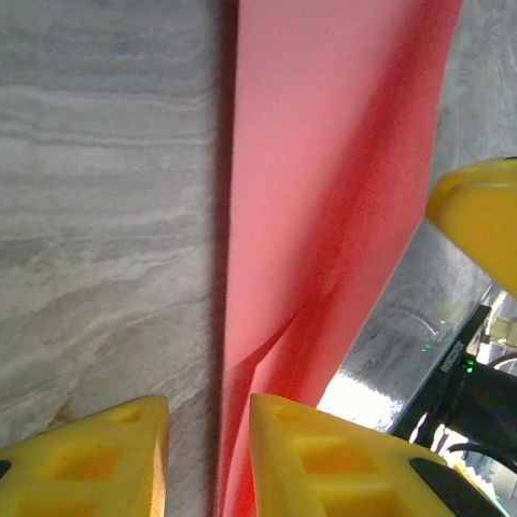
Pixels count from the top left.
To reach the pink-red paper at (340, 75), the hand has to go right.
Moving straight along its axis, the tool tip reaches the level of the pink-red paper at (340, 75) after 5 centimeters.
The tool-frame vertical offset from the gripper line to the pink-red paper at (340, 75) comes out to 7 centimeters up.
